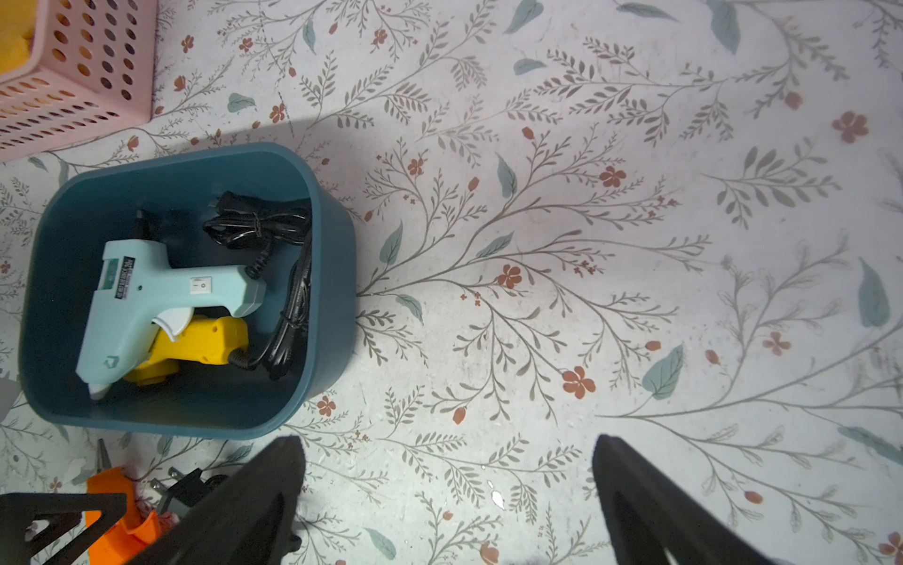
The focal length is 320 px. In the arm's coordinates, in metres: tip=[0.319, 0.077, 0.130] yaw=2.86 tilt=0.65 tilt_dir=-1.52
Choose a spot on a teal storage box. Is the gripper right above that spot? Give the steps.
Teal storage box: at (214, 401)
Spot straight below the gripper: (493, 385)
Offset right in the image ≈ -0.200 m
Offset up in the image ≈ -0.016 m
Image right, in the arm's axes = (cos(yaw), sin(yaw)) = (cos(2.86), sin(2.86)) = (-0.961, 0.278)
Image up, in the arm's axes = (-sin(yaw), cos(yaw)) = (-0.278, -0.961)
Move = offset right × image right + offset up × image up = -0.200 × (-0.961, 0.278) + (-0.016) × (-0.278, -0.961) = (0.197, -0.040) m
Target = tip + move = (0.319, 0.077) + (0.197, -0.040) = (0.516, 0.037) m
Distance to move = √(0.197² + (-0.040)²) = 0.201 m
Lined up (within 0.02 m)? 0.201 ≥ 0.02, so no
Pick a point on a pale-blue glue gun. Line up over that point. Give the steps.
Pale-blue glue gun: at (148, 297)
Spot straight below the gripper: (493, 385)
Offset right in the image ≈ -0.236 m
Offset up in the image ≈ 0.053 m
Image right, in the arm's axes = (cos(yaw), sin(yaw)) = (cos(2.86), sin(2.86)) = (-0.961, 0.278)
Image up, in the arm's axes = (-sin(yaw), cos(yaw)) = (-0.278, -0.961)
Move = offset right × image right + offset up × image up = -0.236 × (-0.961, 0.278) + 0.053 × (-0.278, -0.961) = (0.212, -0.117) m
Target = tip + move = (0.319, 0.077) + (0.212, -0.117) = (0.531, -0.040) m
Distance to move = √(0.212² + (-0.117)²) = 0.242 m
Lined up already (within 0.02 m)? 0.242 ≥ 0.02, so no
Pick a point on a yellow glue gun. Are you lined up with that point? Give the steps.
Yellow glue gun: at (211, 338)
Spot straight below the gripper: (493, 385)
Offset right in the image ≈ -0.201 m
Offset up in the image ≈ 0.026 m
Image right, in the arm's axes = (cos(yaw), sin(yaw)) = (cos(2.86), sin(2.86)) = (-0.961, 0.278)
Image up, in the arm's axes = (-sin(yaw), cos(yaw)) = (-0.278, -0.961)
Move = offset right × image right + offset up × image up = -0.201 × (-0.961, 0.278) + 0.026 × (-0.278, -0.961) = (0.186, -0.081) m
Target = tip + move = (0.319, 0.077) + (0.186, -0.081) = (0.505, -0.004) m
Distance to move = √(0.186² + (-0.081)²) = 0.203 m
Lined up (within 0.02 m)? 0.203 ≥ 0.02, so no
